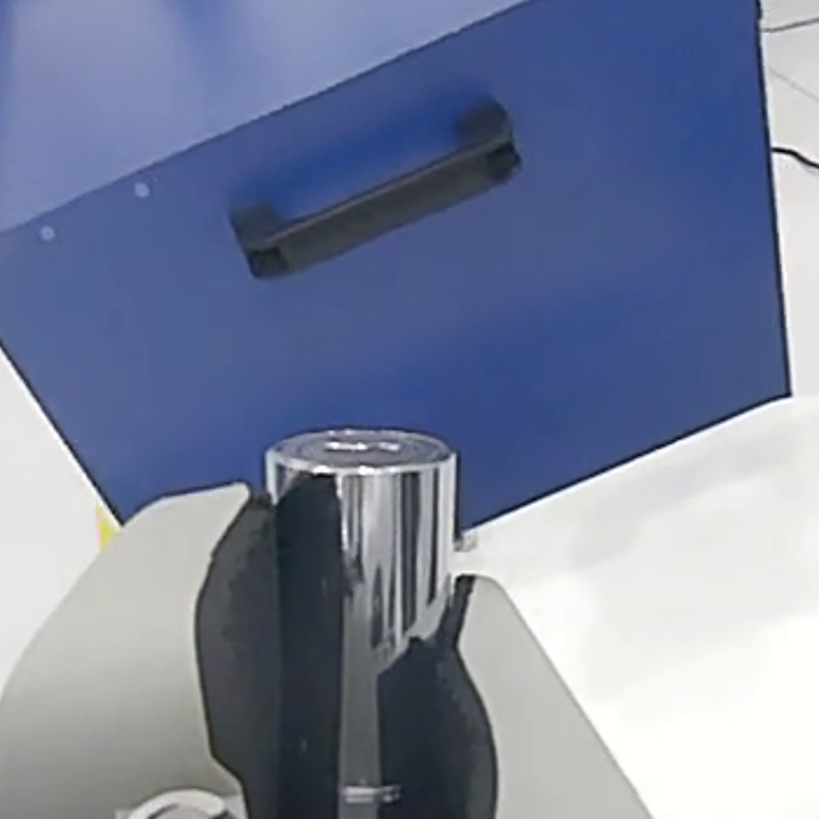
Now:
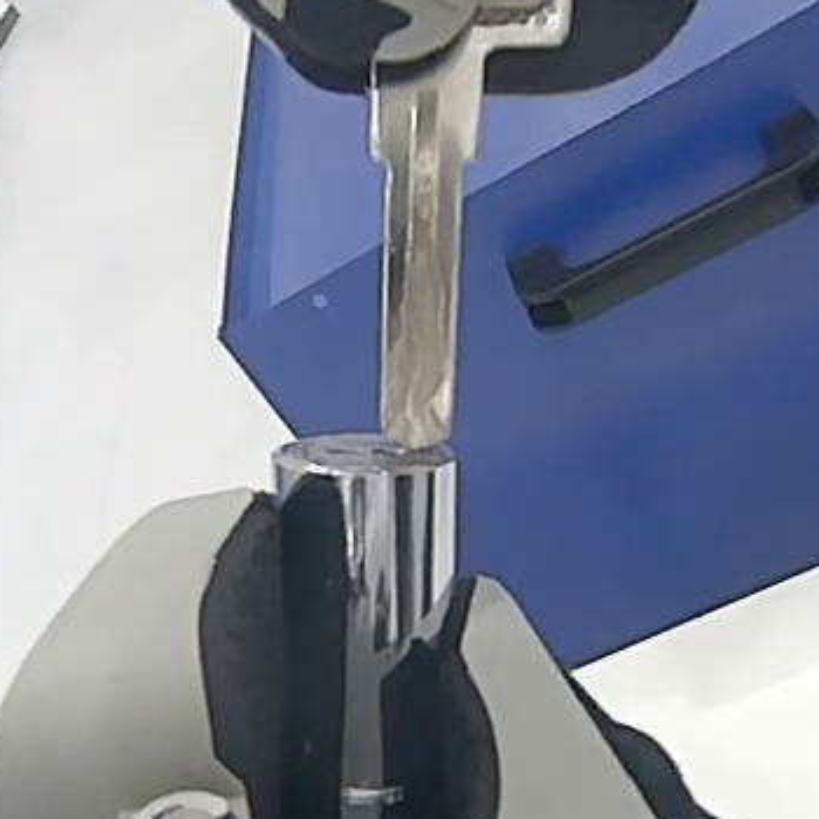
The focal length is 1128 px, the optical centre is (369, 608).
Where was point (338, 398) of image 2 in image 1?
[66, 336]
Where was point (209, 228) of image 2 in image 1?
out of view
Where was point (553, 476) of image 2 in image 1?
[264, 426]
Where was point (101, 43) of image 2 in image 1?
out of view
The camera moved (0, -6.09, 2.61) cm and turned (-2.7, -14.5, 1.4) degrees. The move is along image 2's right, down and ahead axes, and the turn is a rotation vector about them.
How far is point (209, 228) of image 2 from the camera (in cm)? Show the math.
Match in image 1: out of view, so can't triangulate
Estimated depth ≈ 290.8 cm
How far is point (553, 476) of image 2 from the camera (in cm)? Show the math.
Match in image 1: (264, 426)
Lens distortion: small
With the camera's turn undone = (264, 426) rotated by (2.7, 14.5, -1.4) degrees = (546, 368)
Shift in y = 368 - 476 = -108 px
Pixels from centre = 368 - 608 = -240 px
Depth = (focal length × move down - pixels from centre × move ahead) / shift = (1128 × (-6.09) - (-240) × 2.61) / (-108) = (-6869.52 - (-626.4)) / (-108) = -6243.12 / (-108) = 57.8 cm
